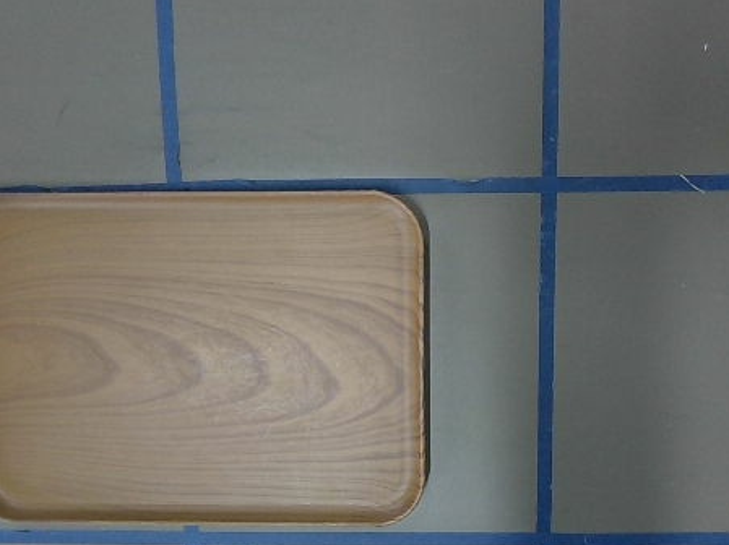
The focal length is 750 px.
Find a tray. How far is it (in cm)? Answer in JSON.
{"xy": [181, 356], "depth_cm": 50.5}
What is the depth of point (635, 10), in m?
0.469
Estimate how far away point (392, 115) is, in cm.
48.2
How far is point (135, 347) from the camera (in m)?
0.505
